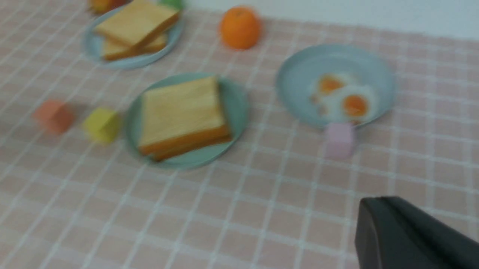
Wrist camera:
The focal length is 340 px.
<question>Of the orange cube at column 54, row 115 or the pink cube at column 339, row 131, which one would someone be wrong to call the one on the left in this photo?</question>
<answer>The pink cube.</answer>
<question>After a horizontal flip of the picture, would the orange cube at column 54, row 115 sit further to the right or left than the pink cube at column 339, row 131?</question>
<answer>Right.</answer>
